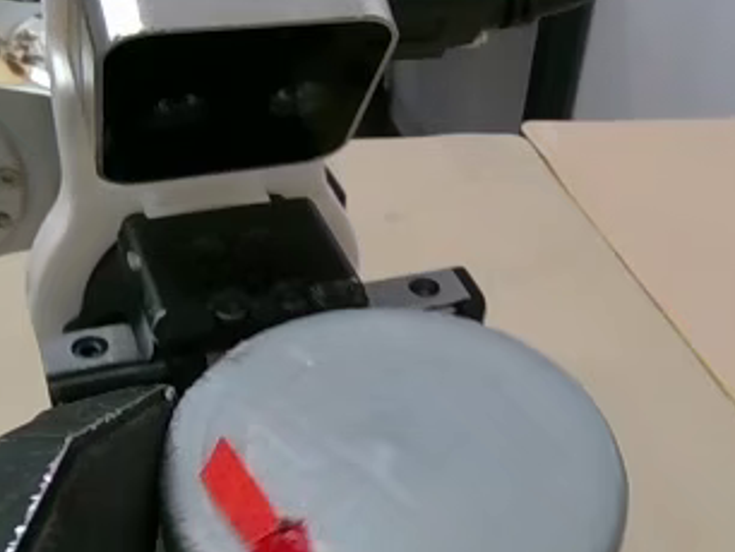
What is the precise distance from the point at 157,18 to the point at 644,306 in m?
0.412

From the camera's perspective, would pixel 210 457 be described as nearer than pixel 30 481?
No

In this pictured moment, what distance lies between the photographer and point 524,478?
0.092 m

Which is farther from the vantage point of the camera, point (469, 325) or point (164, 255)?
point (164, 255)

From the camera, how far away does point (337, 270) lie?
0.159 m

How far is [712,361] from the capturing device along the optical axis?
0.451 metres

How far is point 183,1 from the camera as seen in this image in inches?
4.77

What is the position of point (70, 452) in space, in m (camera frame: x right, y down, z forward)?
(-0.023, 0.014, 0.074)

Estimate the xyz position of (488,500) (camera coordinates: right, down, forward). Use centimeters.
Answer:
(1.2, 2.1, 8.9)

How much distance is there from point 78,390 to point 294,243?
0.043m

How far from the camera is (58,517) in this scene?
0.069 meters

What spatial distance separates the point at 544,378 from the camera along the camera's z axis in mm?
103

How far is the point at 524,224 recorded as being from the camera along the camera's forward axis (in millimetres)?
557

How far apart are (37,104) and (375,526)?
161 millimetres

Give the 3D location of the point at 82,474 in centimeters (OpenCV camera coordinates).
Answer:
(-2.2, 1.5, 7.4)

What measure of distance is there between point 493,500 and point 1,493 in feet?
0.144

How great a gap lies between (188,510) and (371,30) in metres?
0.073

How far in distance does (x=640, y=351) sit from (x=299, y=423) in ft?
1.272

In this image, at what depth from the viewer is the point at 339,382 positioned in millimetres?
102

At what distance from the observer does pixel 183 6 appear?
0.397 feet

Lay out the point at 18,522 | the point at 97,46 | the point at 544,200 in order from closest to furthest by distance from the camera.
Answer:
the point at 18,522 < the point at 97,46 < the point at 544,200

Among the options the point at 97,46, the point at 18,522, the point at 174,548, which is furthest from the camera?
the point at 97,46

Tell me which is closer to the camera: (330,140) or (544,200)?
(330,140)
